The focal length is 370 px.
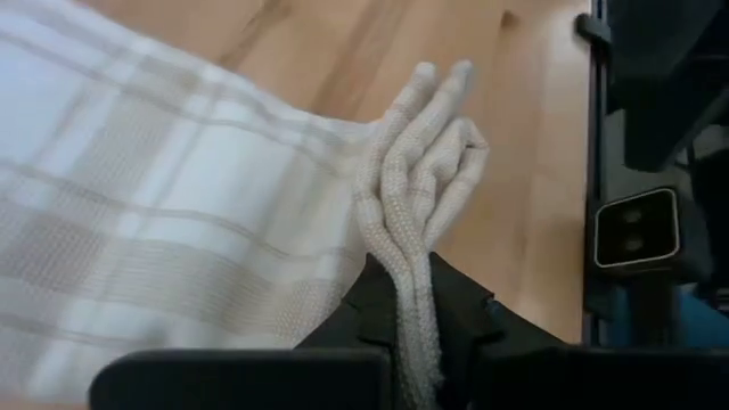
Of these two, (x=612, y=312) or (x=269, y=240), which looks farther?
(x=612, y=312)

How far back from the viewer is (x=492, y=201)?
0.733ft

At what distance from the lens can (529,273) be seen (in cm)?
21.4

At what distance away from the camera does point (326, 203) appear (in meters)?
0.16

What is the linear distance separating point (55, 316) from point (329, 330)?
0.11m

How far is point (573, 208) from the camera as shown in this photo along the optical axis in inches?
9.90

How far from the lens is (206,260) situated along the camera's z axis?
13.5cm

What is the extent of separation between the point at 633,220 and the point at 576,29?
23.0 cm

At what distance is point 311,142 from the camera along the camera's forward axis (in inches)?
6.62

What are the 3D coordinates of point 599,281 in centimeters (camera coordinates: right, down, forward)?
(13.7, 4.3, 21.6)

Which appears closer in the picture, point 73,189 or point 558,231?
point 73,189

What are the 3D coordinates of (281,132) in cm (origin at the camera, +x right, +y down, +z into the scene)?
(-3.8, -3.5, 16.6)

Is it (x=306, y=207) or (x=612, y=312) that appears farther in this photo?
(x=612, y=312)

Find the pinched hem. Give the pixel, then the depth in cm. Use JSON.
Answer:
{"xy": [412, 286], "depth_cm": 8.6}

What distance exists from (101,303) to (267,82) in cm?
12.3

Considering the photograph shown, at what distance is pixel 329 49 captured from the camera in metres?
0.21

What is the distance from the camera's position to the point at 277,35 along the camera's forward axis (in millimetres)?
203

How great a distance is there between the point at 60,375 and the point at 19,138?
0.08 meters
